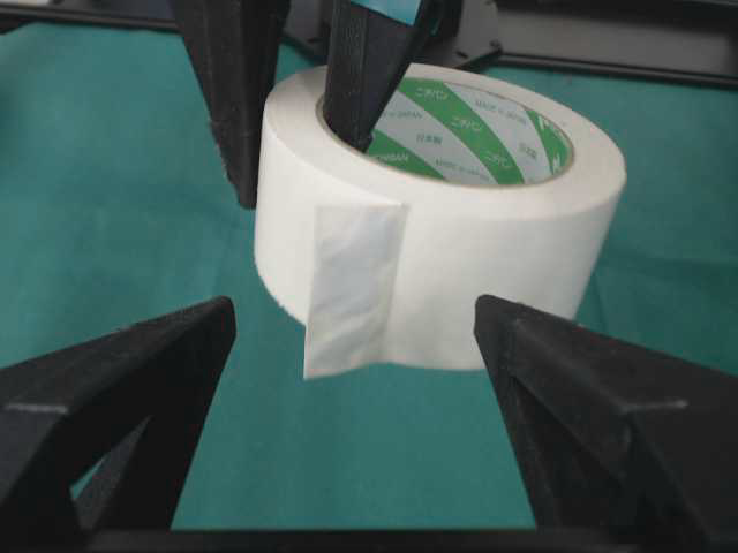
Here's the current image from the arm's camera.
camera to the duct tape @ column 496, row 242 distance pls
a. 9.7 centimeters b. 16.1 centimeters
b
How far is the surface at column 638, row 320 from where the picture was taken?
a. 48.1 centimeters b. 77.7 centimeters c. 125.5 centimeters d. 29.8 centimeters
a
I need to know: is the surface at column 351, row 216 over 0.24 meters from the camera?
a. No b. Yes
a
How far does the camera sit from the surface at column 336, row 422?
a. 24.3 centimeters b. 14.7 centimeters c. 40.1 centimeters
c
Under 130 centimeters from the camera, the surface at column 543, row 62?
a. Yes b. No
a
